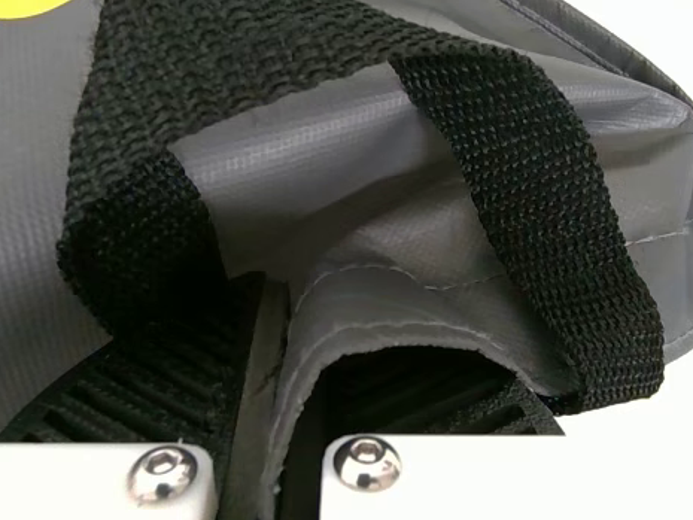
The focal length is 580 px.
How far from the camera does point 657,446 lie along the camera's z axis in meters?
0.432

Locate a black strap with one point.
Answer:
[237, 32]

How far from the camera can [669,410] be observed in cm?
43.9

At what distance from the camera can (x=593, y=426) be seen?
1.348 feet

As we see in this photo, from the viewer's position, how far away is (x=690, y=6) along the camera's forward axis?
492 millimetres

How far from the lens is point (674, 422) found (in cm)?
44.0
